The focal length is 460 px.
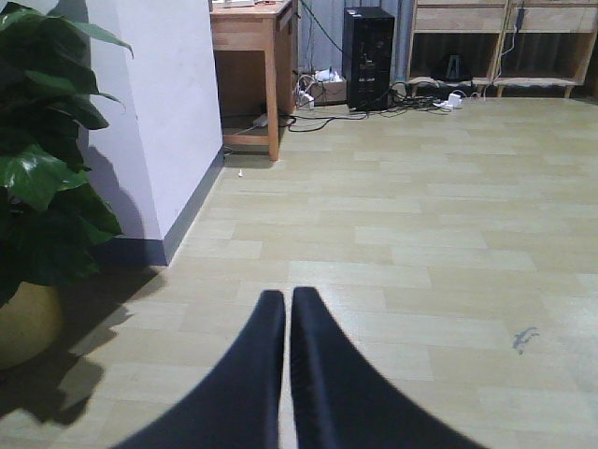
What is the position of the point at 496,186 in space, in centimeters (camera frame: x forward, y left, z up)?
(213.7, -95.1, 9.1)

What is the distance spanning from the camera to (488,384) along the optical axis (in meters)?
1.179

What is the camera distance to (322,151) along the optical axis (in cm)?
256.3

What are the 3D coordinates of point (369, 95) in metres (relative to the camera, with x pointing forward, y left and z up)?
(3.092, -0.536, 0.737)

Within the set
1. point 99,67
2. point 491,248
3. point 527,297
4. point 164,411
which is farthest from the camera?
point 491,248

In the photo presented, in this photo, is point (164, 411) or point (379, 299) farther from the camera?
point (379, 299)

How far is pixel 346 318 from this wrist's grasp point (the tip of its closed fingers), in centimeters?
132.5

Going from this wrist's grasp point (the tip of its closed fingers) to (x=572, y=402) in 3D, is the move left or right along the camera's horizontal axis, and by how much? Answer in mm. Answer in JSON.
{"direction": "right", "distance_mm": 682}

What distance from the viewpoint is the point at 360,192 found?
2.115m

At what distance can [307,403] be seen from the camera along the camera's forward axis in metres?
0.081

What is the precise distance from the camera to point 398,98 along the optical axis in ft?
10.874

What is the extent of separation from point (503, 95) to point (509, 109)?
307mm

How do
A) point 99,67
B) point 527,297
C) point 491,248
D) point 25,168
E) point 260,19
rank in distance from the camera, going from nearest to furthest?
point 25,168
point 99,67
point 527,297
point 491,248
point 260,19

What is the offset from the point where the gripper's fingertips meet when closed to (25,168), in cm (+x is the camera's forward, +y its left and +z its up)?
(73.3, 48.3, 9.9)

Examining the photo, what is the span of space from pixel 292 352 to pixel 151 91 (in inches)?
58.88

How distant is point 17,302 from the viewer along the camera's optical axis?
1182 mm

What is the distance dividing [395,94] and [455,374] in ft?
8.157

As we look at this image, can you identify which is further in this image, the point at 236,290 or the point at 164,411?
the point at 236,290

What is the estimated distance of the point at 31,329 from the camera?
1248 millimetres

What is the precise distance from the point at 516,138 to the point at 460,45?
3.498 feet

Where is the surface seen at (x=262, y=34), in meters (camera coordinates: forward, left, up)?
(2.169, 0.127, 0.805)

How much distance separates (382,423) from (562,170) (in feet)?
8.477

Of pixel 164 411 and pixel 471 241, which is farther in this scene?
pixel 471 241

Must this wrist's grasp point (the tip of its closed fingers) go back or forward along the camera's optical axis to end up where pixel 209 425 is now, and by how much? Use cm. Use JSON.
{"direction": "back", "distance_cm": 5.8}

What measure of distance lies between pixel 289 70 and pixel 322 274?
177.8 cm

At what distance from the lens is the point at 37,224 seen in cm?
104.8

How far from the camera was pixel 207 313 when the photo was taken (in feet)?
4.700
